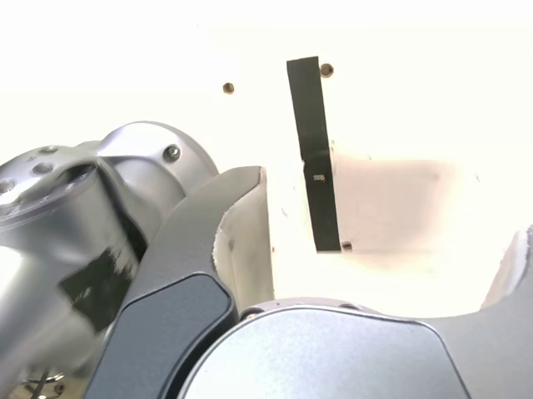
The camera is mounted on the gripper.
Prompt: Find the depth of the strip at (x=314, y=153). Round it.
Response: 23 cm

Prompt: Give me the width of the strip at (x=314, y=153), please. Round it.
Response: 2 cm

